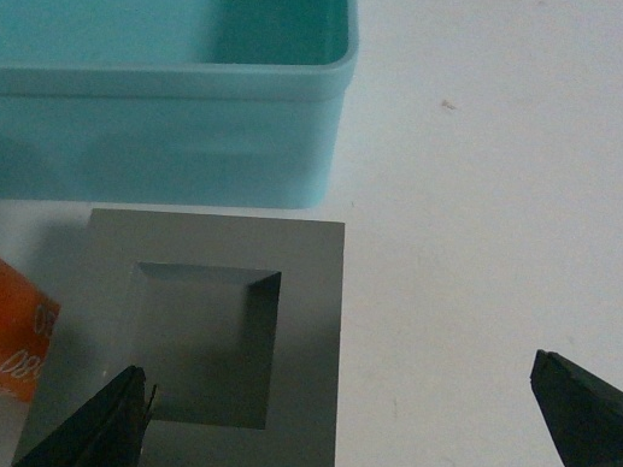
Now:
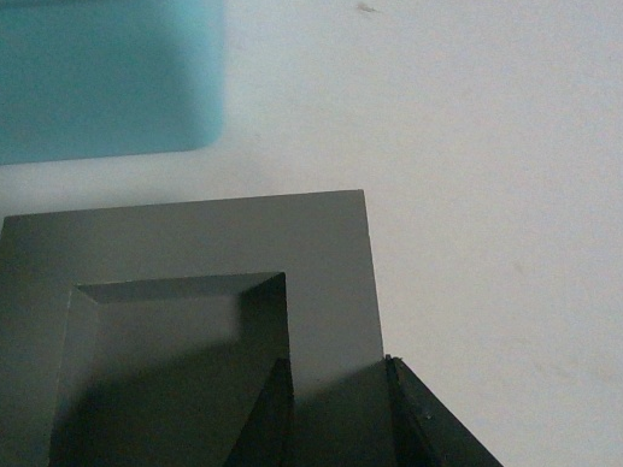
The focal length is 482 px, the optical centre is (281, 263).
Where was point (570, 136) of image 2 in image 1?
out of view
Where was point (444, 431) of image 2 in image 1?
on the gripper
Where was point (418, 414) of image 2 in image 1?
on the gripper
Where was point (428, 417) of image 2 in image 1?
on the gripper
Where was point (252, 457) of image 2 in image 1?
on the gripper
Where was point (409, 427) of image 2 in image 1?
on the gripper
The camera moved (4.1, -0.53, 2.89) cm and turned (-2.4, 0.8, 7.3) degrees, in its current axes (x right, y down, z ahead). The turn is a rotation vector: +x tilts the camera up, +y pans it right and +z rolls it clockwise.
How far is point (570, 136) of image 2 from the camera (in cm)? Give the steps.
In image 1: out of view, so can't triangulate
Estimated depth ≈ 22.8 cm
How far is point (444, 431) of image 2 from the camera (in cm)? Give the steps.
In image 1: it moves with the camera, so can't triangulate
Estimated depth ≈ 7.6 cm
